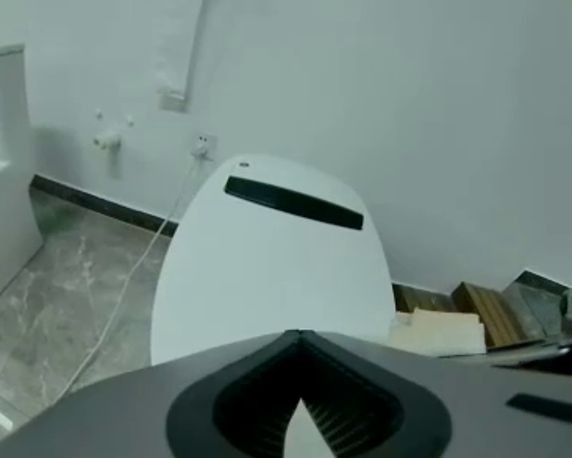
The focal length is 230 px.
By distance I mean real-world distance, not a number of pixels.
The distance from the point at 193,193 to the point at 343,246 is 62.8 centimeters.
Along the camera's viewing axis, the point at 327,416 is 8.6 centimeters out.
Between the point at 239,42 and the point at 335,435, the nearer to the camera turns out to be the point at 335,435.
